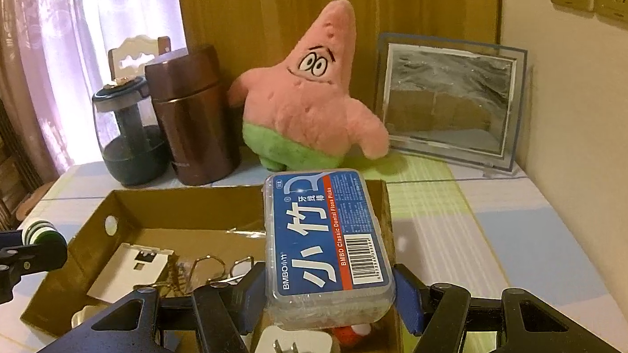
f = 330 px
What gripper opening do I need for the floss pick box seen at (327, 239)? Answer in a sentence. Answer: A grasp on the floss pick box seen at (327, 239) requires a jaw opening of about 48 mm.
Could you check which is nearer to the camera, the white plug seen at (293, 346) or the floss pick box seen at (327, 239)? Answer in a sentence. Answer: In the comparison between the white plug seen at (293, 346) and the floss pick box seen at (327, 239), the closer to the camera is the floss pick box.
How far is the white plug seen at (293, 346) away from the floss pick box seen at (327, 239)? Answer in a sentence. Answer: The direct distance between the white plug seen at (293, 346) and the floss pick box seen at (327, 239) works out to 122 mm.
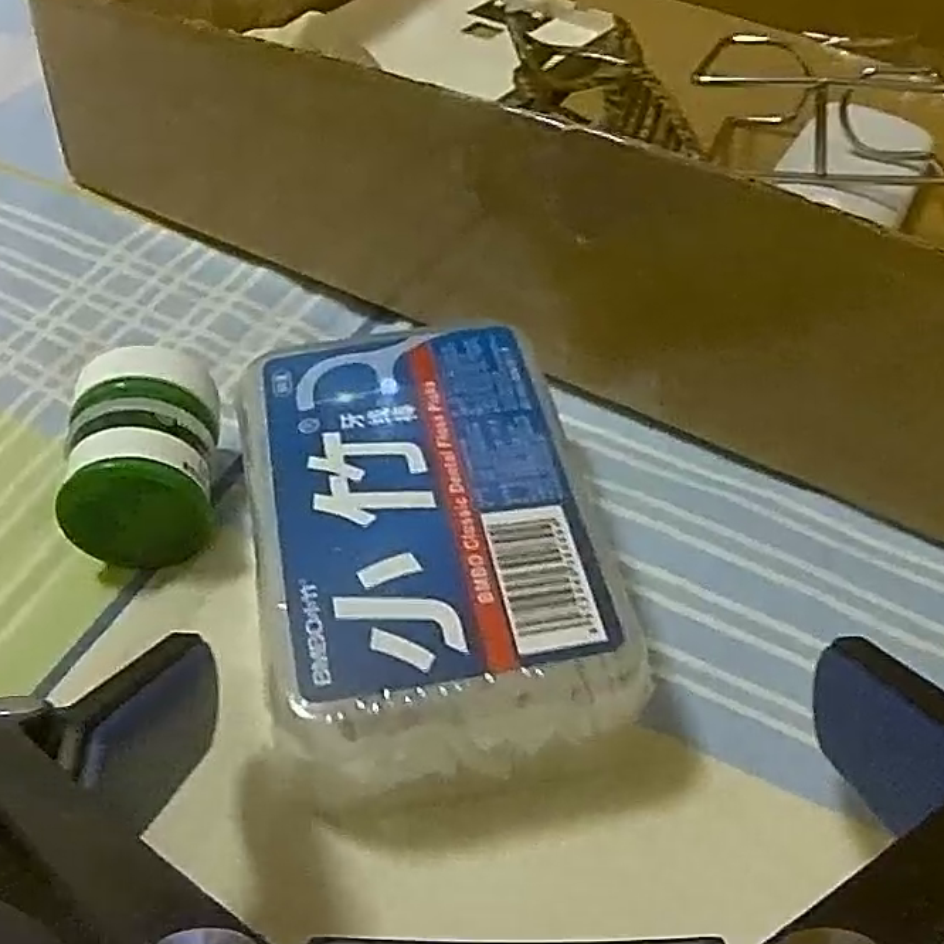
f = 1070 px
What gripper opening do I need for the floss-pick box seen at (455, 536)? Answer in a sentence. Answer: A grasp on the floss-pick box seen at (455, 536) requires a jaw opening of about 55 mm.
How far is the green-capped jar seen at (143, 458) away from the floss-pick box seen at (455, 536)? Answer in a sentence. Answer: The direct distance between the green-capped jar seen at (143, 458) and the floss-pick box seen at (455, 536) works out to 61 mm.
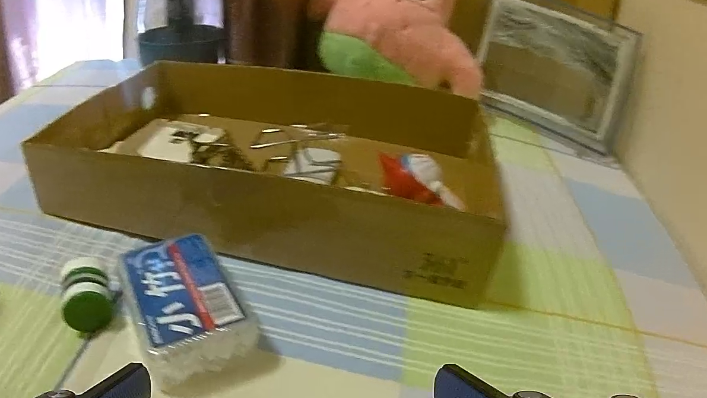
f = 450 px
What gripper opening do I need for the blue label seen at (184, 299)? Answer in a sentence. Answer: A grasp on the blue label seen at (184, 299) requires a jaw opening of about 47 mm.
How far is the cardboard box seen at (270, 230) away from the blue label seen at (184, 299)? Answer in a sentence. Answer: The direct distance between the cardboard box seen at (270, 230) and the blue label seen at (184, 299) works out to 72 mm.
